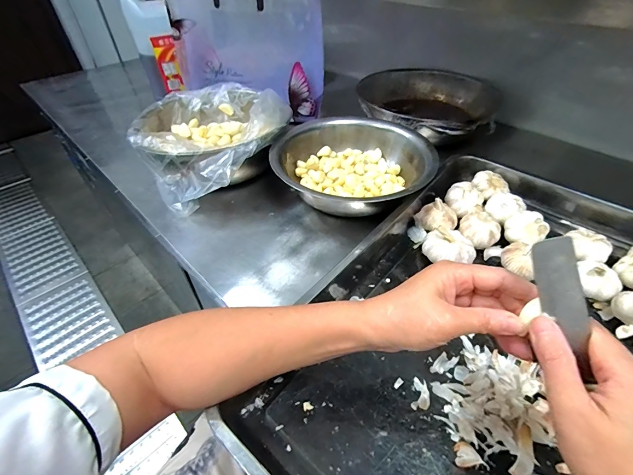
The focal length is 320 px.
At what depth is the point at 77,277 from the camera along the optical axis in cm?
173.5

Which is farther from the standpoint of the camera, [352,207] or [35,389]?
[352,207]

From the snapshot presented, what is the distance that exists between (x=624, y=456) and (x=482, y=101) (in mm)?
752

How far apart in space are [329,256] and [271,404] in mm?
223

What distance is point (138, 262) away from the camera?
5.653 feet

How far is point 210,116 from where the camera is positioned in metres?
0.722

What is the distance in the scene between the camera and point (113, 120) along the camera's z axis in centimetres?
104.6

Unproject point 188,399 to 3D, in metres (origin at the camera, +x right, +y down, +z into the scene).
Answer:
(-0.110, 0.139, 0.276)

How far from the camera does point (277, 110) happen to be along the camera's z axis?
25.10 inches

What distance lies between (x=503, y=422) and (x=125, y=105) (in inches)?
49.83

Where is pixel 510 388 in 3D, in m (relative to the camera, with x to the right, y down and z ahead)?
(0.205, 0.160, 0.339)

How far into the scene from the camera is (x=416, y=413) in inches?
13.05

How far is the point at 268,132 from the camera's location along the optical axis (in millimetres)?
583

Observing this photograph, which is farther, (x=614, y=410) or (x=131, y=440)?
(x=131, y=440)

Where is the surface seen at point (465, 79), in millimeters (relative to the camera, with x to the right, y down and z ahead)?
(353, -374, 756)

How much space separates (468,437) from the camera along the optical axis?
31.3 cm

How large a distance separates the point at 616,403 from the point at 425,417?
17.5cm

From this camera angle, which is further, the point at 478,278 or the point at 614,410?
the point at 478,278

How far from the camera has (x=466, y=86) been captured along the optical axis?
76.5cm

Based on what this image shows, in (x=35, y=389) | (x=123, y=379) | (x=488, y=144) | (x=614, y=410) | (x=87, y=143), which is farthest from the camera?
(x=87, y=143)

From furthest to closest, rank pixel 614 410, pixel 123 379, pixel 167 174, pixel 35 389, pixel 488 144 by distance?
pixel 488 144 → pixel 167 174 → pixel 123 379 → pixel 35 389 → pixel 614 410

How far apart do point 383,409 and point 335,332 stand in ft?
0.441

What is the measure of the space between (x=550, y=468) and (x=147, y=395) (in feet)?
1.198
